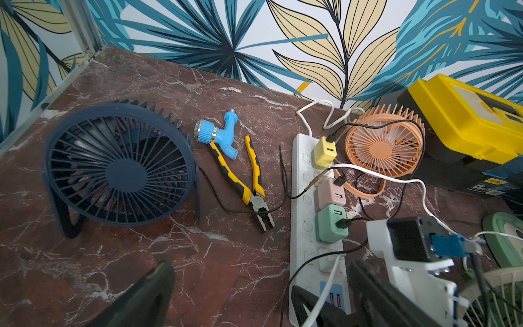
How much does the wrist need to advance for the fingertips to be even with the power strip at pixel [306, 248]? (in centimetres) About 12.4 centimetres, forward only.
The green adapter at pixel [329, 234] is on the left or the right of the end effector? It's right for the green adapter at pixel [329, 234].
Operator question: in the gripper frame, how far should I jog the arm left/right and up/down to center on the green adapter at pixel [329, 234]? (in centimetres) You'd move 9.4 centimetres right and 10.6 centimetres down.
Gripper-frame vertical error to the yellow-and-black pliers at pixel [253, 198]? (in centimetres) You'd move 9.6 centimetres down.
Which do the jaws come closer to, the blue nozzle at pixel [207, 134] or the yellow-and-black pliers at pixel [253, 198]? The answer is the yellow-and-black pliers.
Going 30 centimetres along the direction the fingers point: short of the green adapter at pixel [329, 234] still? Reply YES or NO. NO.
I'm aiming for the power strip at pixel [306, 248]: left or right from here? From what I can see, right.
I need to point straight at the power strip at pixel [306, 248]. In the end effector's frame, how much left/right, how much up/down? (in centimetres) You'd move 6.6 centimetres right and 13.7 centimetres down.
